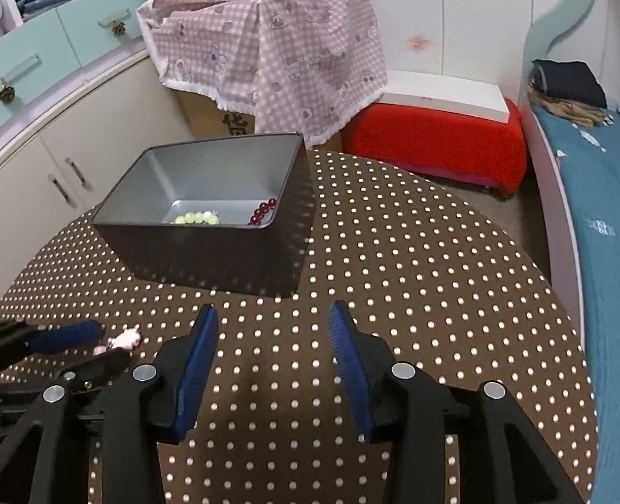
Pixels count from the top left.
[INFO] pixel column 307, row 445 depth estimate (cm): 14.6
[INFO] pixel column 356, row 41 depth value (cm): 96.1
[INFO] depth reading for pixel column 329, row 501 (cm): 12.4
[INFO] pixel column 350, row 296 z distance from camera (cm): 20.3
